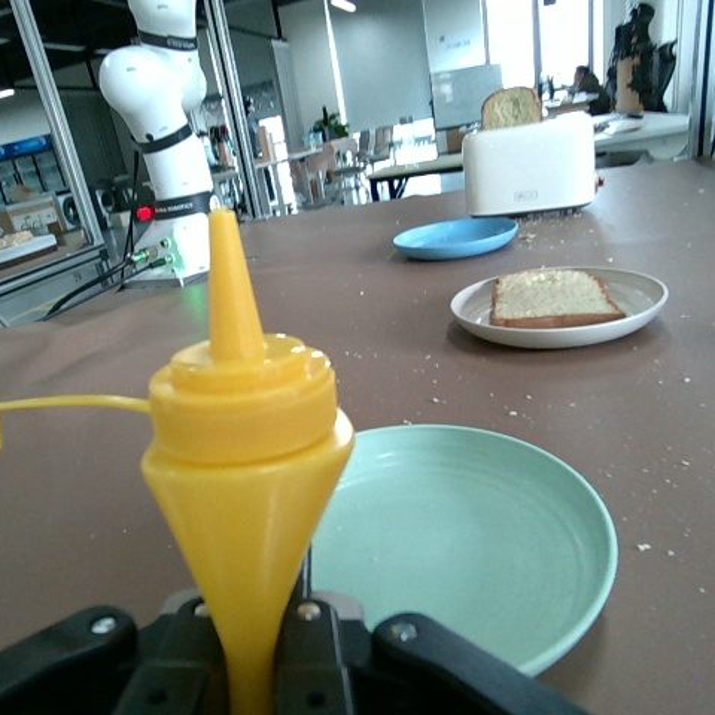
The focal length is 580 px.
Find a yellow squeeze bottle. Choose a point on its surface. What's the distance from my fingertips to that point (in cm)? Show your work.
Where the fingertips would meet: at (277, 570), depth ≈ 16.4 cm
Yellow squeeze bottle: at (246, 455), depth ≈ 10.7 cm
Ahead = object depth - fingertip depth = 10.7 - 16.4 = -5.7 cm
Right of the fingertips ≈ -0.2 cm
Down from the fingertips ≈ -4.2 cm
Straight-line distance = √(ahead² + right² + down²) = √((-5.7)² + (-0.2)² + (-4.2)²) = 7.1 cm
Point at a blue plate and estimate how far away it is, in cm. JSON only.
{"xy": [432, 249], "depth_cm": 86.9}
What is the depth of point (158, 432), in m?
0.112
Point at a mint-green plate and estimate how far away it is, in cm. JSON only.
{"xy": [465, 528], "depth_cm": 31.1}
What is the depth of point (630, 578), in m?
0.265
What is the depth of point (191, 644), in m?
0.107
